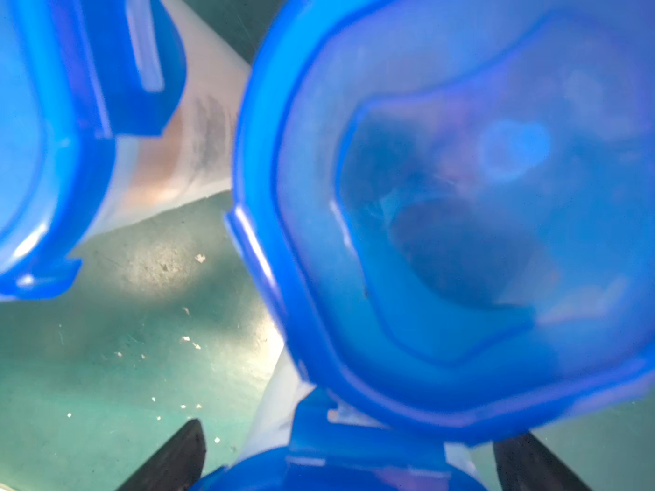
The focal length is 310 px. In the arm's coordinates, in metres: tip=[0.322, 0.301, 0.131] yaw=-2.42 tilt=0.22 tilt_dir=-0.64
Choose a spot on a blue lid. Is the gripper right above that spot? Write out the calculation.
Blue lid: pixel (23, 82)
Where the gripper would land: (352, 294)
Error right in the picture ≈ -0.054 m
Error up in the picture ≈ 0.087 m
Picture right, in the arm's axes = (cos(yaw), sin(yaw)) = (cos(-2.42), sin(-2.42)) = (-0.751, -0.661)
Picture up, in the arm's axes = (-sin(yaw), cos(yaw)) = (0.661, -0.751)
Move = error right · picture right + error up · picture up = -0.054 · (-0.751, -0.661) + 0.087 · (0.661, -0.751) = (0.098, -0.030) m
Goal = tip + move = (0.322, 0.301) + (0.098, -0.030) = (0.420, 0.271) m
Length of the move = √(0.098² + (-0.030)²) = 0.102 m
Lined up (within 0.02 m)? 0.102 ≥ 0.02, so no
